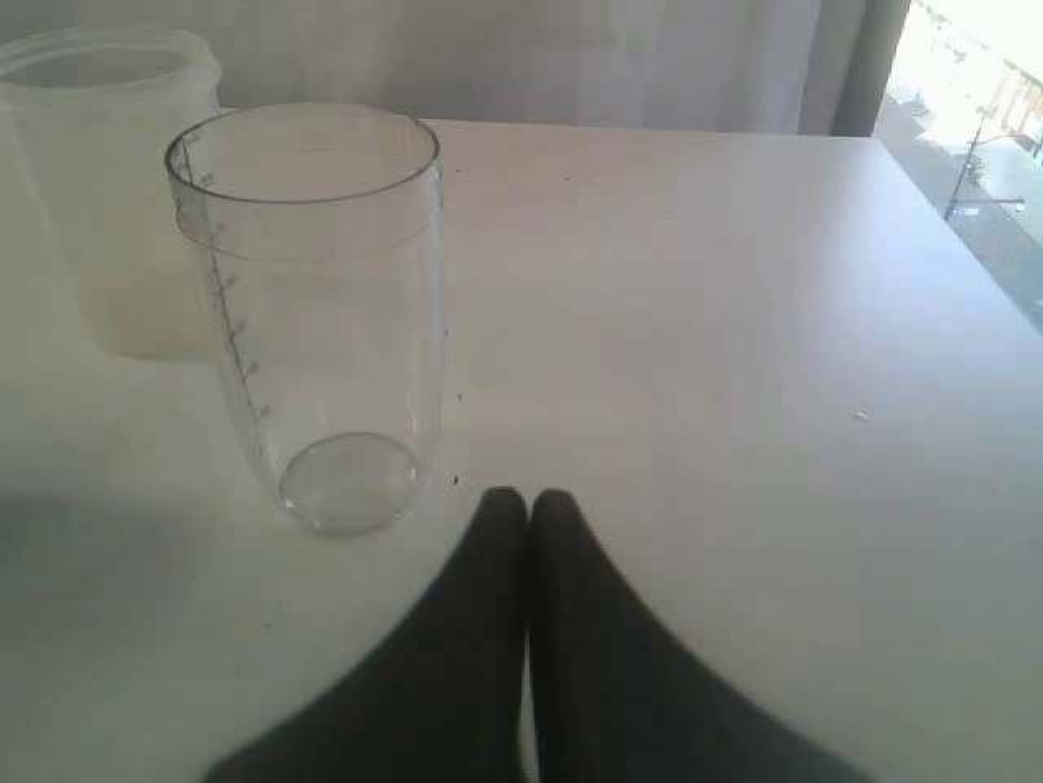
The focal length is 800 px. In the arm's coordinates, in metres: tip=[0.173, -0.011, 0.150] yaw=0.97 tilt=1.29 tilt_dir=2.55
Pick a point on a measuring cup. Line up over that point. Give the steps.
Measuring cup: pixel (320, 310)
Where the gripper would land: below the image
Error right in the image ≈ -0.066 m
Error up in the image ≈ 0.144 m
Image right, in the arm's axes = (cos(yaw), sin(yaw)) = (cos(0.97), sin(0.97)) = (0.565, 0.825)
Image up, in the arm's axes = (-sin(yaw), cos(yaw)) = (-0.825, 0.565)
Move = error right × image right + error up × image up = -0.066 × (0.565, 0.825) + 0.144 × (-0.825, 0.565) = (-0.156, 0.027) m
New position = tip + move = (0.173, -0.011) + (-0.156, 0.027) = (0.017, 0.016) m
Distance to move = √((-0.156)² + 0.027²) = 0.158 m
Lined up to begin with (within 0.02 m)? 0.158 ≥ 0.02, so no
